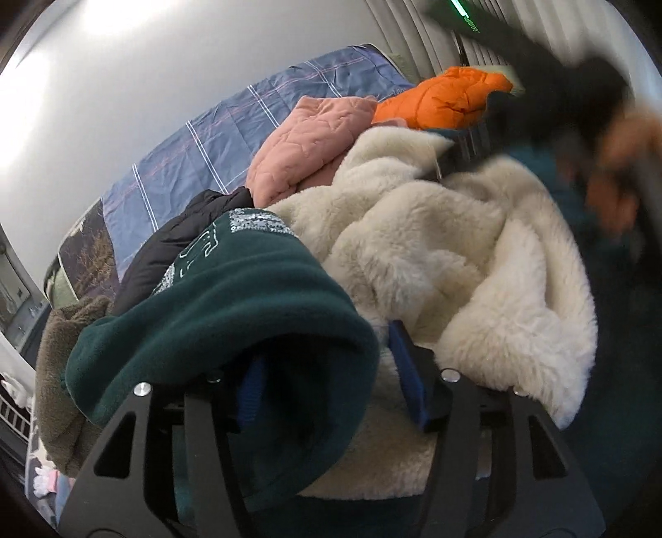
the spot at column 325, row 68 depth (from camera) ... 906mm
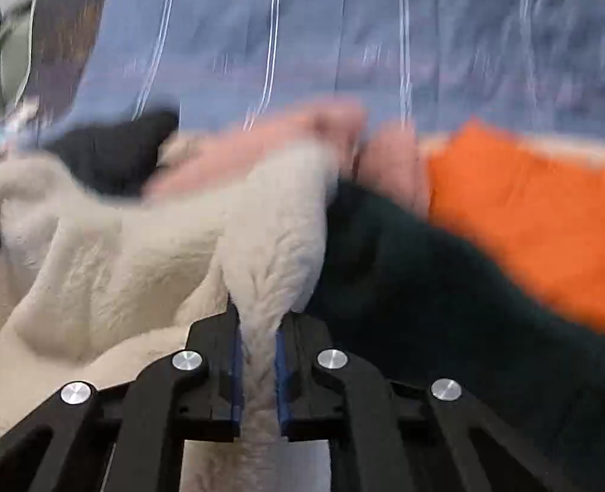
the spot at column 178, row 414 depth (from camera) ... 68mm
